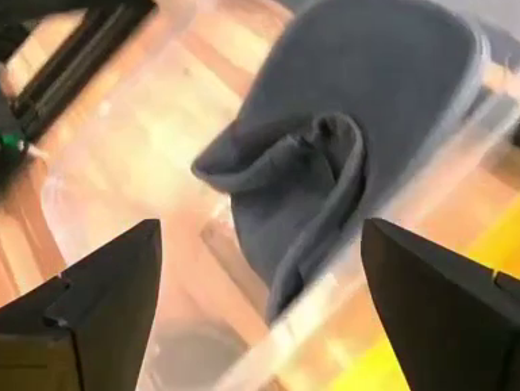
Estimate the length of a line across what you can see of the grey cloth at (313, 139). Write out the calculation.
Actual size ≈ 19.9 cm
Edges: (235, 224), (437, 5)
Size in pixels = √((437 - 235)² + (224 - 5)²) = 298 px
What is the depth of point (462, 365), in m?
0.069
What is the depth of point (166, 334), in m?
0.364
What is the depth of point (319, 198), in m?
0.299
